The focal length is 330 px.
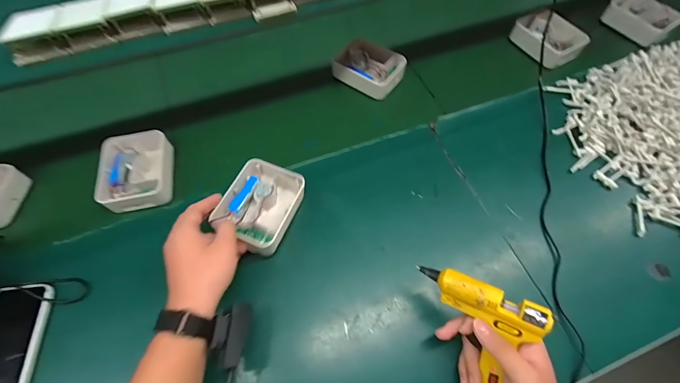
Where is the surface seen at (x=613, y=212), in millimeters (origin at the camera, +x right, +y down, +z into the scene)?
(443, 35, 529)

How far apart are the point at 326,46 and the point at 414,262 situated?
0.604 m

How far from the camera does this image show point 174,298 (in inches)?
14.43

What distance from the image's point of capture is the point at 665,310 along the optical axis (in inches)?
18.53

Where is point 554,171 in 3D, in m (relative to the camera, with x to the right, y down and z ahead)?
(0.367, -0.034, 0.559)

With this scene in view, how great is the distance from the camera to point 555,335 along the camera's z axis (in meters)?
0.444

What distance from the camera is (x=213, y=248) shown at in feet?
1.291

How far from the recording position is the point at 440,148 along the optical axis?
58.3cm

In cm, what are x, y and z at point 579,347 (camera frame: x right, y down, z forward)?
(31.7, 20.6, 43.1)

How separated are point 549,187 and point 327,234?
1.249 feet

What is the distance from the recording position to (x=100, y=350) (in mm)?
459

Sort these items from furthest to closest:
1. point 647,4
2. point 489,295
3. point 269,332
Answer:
point 647,4, point 269,332, point 489,295

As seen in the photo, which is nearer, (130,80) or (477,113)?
(477,113)

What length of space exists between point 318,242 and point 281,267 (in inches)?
2.53

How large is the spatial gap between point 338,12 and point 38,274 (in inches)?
30.41

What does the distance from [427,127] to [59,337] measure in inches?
25.50

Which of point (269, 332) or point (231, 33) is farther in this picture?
point (231, 33)

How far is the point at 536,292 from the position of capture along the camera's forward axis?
46.8 cm

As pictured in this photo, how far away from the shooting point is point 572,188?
1.794 ft

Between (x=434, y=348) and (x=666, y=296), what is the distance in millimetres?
361

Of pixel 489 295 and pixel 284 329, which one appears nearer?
pixel 489 295

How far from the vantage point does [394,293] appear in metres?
0.467

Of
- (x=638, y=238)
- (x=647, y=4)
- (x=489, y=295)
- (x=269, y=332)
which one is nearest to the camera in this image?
(x=489, y=295)
